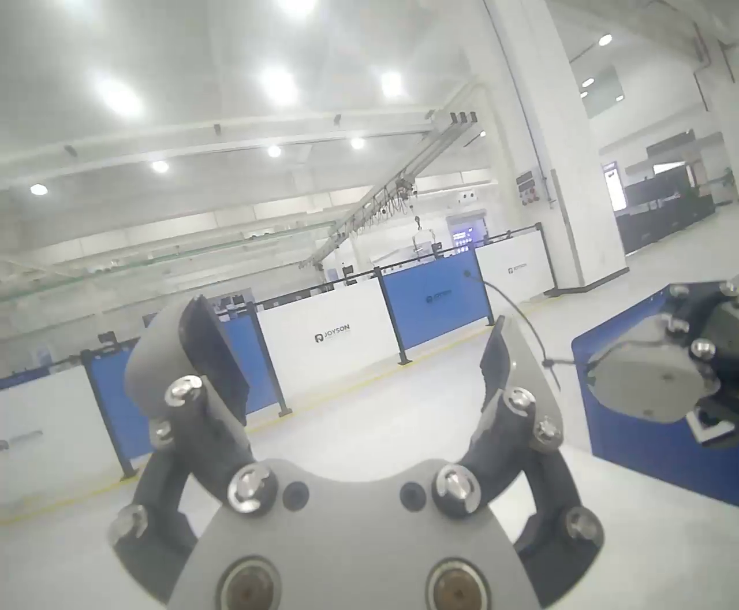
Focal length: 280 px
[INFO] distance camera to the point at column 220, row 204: 221.6 inches
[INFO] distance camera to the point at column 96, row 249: 191.7 inches
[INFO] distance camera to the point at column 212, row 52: 137.2 inches
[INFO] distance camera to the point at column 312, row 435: 86.2 inches
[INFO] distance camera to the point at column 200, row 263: 239.0 inches
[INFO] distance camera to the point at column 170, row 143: 169.2 inches
